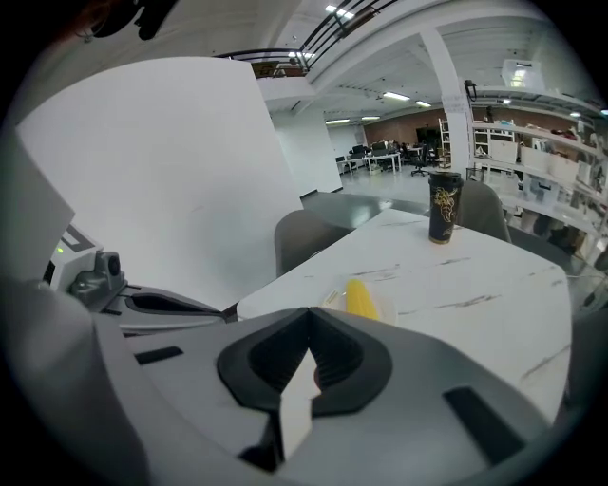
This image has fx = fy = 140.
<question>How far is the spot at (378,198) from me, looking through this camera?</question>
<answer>Around 284.6 centimetres</answer>
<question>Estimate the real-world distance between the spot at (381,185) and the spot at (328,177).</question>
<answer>Around 153.5 centimetres</answer>
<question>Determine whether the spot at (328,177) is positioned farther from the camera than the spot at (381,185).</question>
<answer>Yes</answer>
